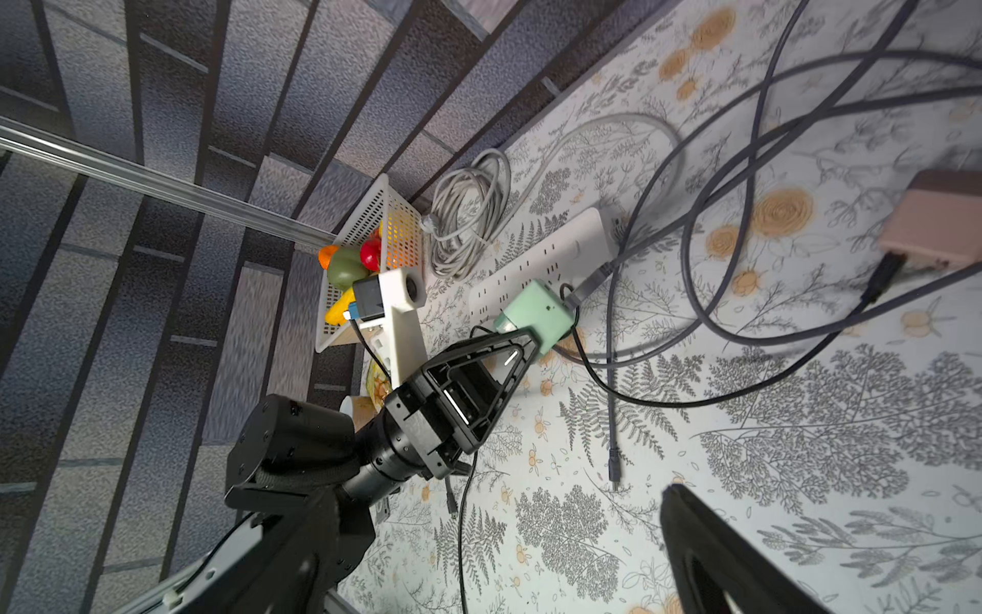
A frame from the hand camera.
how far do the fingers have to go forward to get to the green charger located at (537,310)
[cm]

14.7 cm.

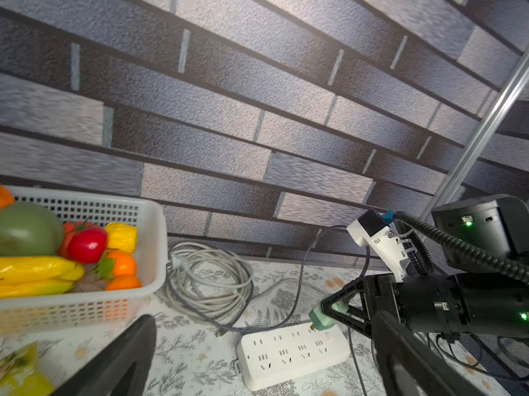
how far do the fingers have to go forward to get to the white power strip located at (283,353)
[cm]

17.4 cm.

